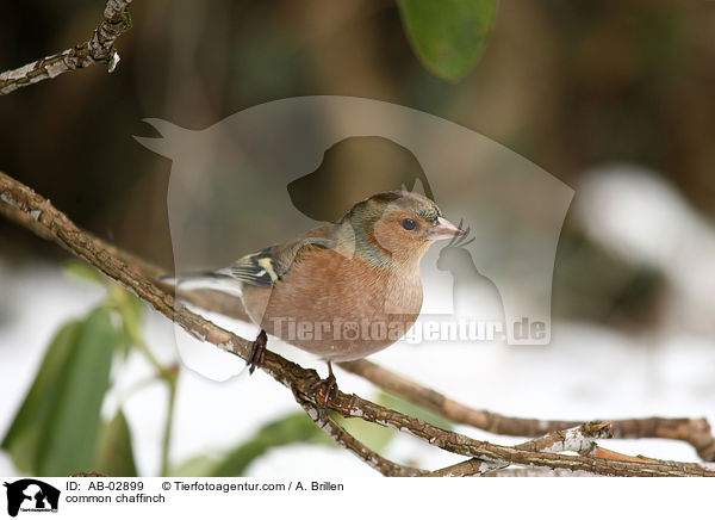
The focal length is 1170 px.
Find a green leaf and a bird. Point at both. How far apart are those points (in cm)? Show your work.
Green leaf: at (79, 400), depth: about 44.6 cm
Bird: at (339, 282), depth: about 36.3 cm
Gap across the image: about 11.0 cm
Depth gap = 44.6 - 36.3 = 8.3 cm
Distance = sqrt(gap across the image^2 + depth gap^2) = sqrt(11.0^2 + 8.3^2) = 13.8 cm
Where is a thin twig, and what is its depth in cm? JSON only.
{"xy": [356, 444], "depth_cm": 41.1}
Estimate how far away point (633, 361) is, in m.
0.54
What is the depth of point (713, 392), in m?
0.52
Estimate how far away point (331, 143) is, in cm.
42.6
